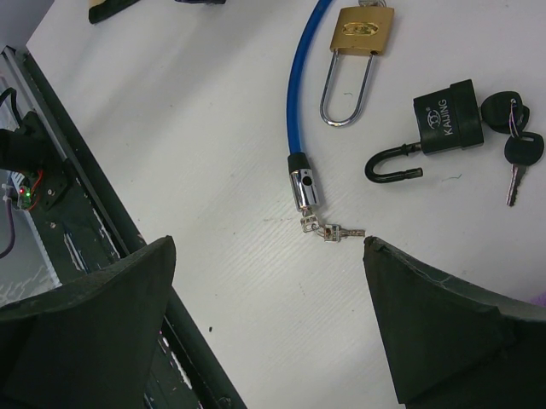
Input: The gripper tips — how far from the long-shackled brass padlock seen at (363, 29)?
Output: 292 millimeters.
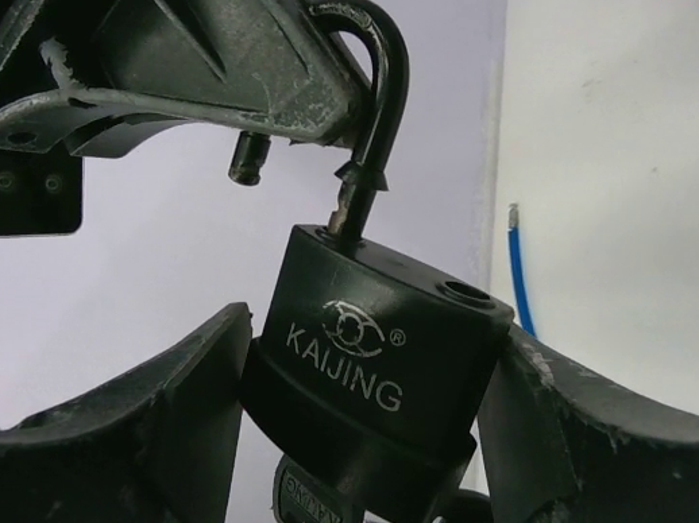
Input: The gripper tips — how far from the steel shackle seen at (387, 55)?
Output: 69 millimeters.
